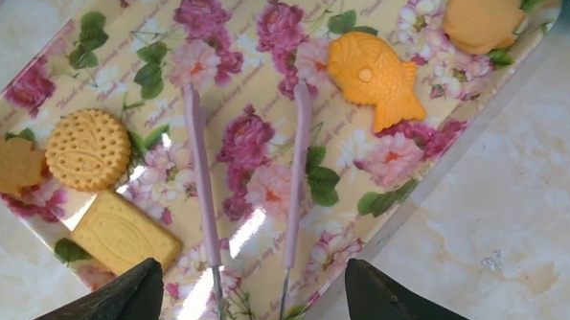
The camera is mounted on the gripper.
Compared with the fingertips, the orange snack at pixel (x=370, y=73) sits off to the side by 5.9 centimetres right.
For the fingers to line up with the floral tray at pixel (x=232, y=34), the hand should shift 1.7 centimetres left.
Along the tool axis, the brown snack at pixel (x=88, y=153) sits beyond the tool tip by 9.3 centimetres.
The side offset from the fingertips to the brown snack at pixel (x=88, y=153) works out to 9.6 centimetres left.
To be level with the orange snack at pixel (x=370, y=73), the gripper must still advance 11.7 centimetres.
